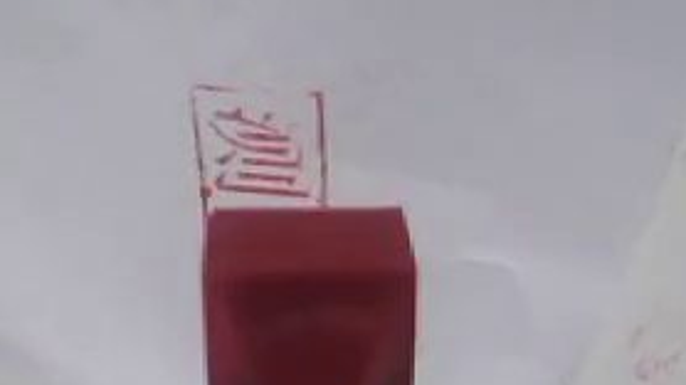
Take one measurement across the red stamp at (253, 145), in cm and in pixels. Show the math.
Actual size ≈ 2.0 cm
Edges: (197, 149), (325, 142)
Size in pixels = sqrt((325 - 197)^2 + (149 - 142)^2) = 128 px
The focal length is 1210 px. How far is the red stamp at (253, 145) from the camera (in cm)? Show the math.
Distance from the camera = focal length * actual size / size in pixels = 1210 * 2.0 / 128 = 18.9 cm
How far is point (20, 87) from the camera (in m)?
0.182
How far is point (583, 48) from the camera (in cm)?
15.5
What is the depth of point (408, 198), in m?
0.173
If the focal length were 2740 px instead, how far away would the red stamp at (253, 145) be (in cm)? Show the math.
Distance from the camera = focal length * actual size / size in pixels = 2740 * 2.0 / 128 = 42.8 cm
